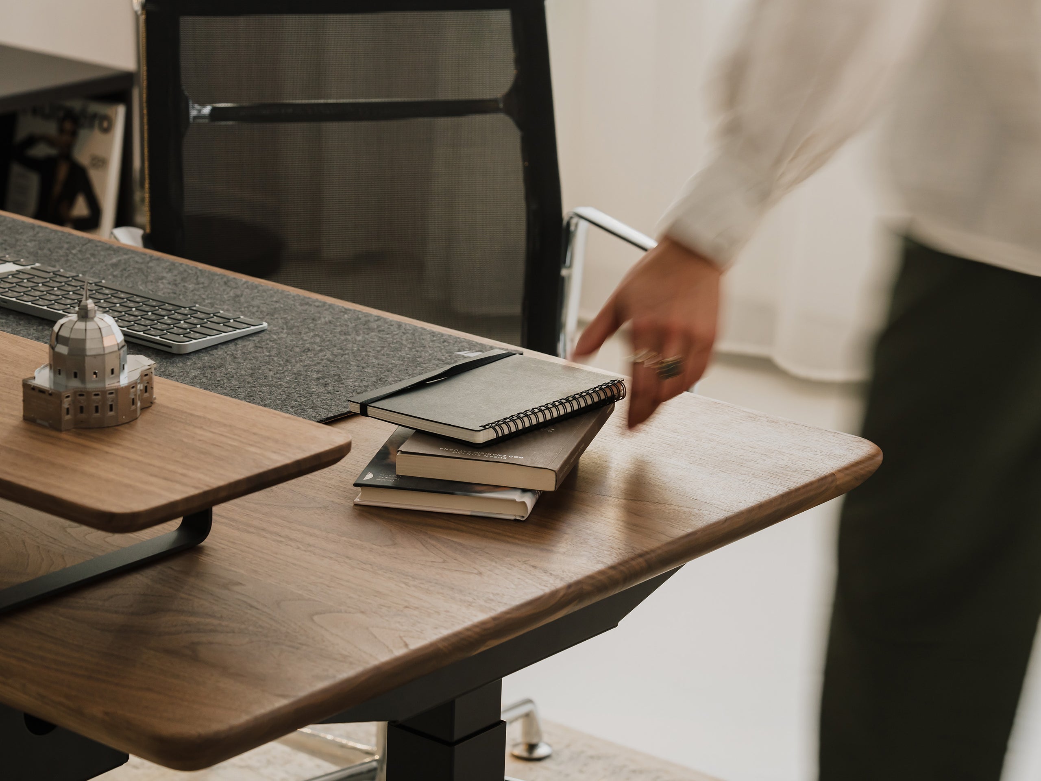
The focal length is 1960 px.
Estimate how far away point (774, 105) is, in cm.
168.8
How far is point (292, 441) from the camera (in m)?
1.38
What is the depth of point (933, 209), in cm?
193.8
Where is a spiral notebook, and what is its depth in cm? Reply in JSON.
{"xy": [489, 398], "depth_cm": 159.2}
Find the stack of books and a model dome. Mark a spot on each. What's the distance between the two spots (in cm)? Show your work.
Stack of books: at (484, 433), depth ≈ 151.6 cm
Model dome: at (88, 375), depth ≈ 138.7 cm
Difference in the image plane ≈ 28.2 cm
Depth difference = 151.6 - 138.7 = 12.9 cm
Straight-line distance = √(difference in the image plane² + depth difference²) = √(28.2² + 12.9²) = 31.0 cm
